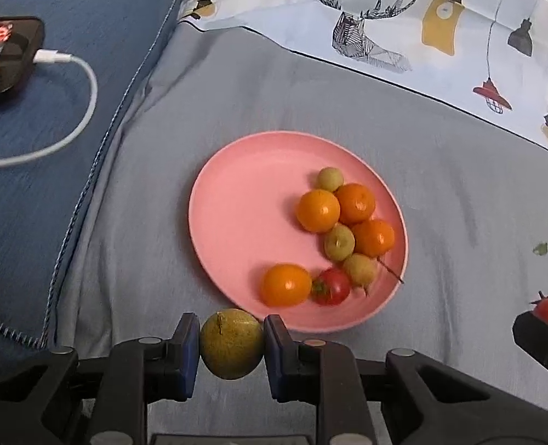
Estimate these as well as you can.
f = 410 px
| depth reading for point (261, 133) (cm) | 38.9 |
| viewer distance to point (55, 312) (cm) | 26.1 |
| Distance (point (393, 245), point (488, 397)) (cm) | 30.6 |
